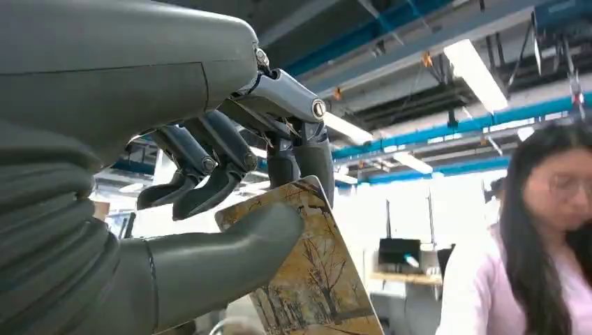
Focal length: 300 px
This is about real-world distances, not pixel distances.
As the crow flies, the point at 499,297 to the point at 576,280 is 14 cm.
Measured from the camera, the point at 576,246 is 59 cm away.
The estimated depth of the point at 499,297 from the camera is 60 cm.
The distance from the camera to the point at 576,280 comes out to 56 cm.
